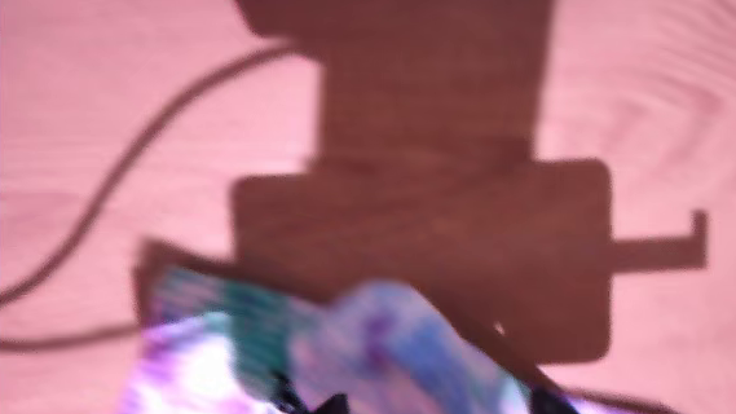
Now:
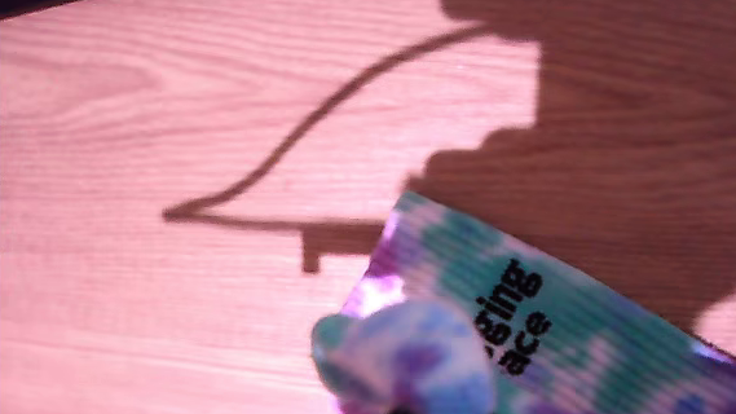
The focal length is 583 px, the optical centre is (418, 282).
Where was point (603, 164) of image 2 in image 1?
[357, 235]
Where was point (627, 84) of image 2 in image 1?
[361, 154]
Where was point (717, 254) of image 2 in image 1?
[481, 300]
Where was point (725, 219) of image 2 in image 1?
[480, 266]
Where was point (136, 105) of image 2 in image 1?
out of view
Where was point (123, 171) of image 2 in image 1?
out of view
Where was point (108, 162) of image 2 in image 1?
out of view
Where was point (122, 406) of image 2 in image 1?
out of view
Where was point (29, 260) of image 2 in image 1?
out of view
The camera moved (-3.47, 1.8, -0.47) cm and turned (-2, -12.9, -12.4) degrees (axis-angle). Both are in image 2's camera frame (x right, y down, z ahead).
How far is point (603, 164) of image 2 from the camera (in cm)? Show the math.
In image 1: (357, 235)
Lens distortion: small
With the camera's turn undone = (357, 235) rotated by (2, 12.9, 12.4) degrees = (502, 216)
Shift in x = 502 - 603 = -101 px
Pixels from centre = 502 - 418 = 84 px
Depth = (focal length · move right - pixels from centre · move ahead) / shift = (583 · (-3.47) - 84 · (-0.47)) / (-101) = (-2023.01 - (-39.48)) / (-101) = -1983.53 / (-101) = 19.6 cm
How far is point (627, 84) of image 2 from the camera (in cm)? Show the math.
In image 1: (361, 154)
Lens distortion: small
With the camera's turn undone = (361, 154) rotated by (2, 12.9, 12.4) degrees = (524, 136)
Shift in x = 524 - 627 = -103 px
Pixels from centre = 524 - 418 = 106 px
Depth = (focal length · move right - pixels from centre · move ahead) / shift = (583 · (-3.47) - 106 · (-0.47)) / (-103) = (-2023.01 - (-49.82)) / (-103) = -1973.19 / (-103) = 19.2 cm
